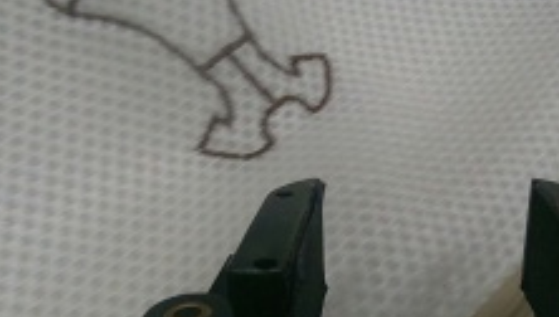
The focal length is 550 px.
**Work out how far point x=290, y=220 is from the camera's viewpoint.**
Approximately 9.2 centimetres.

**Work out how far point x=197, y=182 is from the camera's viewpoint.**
Approximately 16.7 centimetres.

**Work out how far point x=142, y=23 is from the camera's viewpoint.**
Approximately 18.4 centimetres.

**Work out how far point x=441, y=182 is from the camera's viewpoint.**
Approximately 16.1 centimetres.

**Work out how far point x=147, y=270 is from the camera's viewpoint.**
Approximately 15.4 centimetres.

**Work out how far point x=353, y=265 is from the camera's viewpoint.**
Approximately 14.3 centimetres.

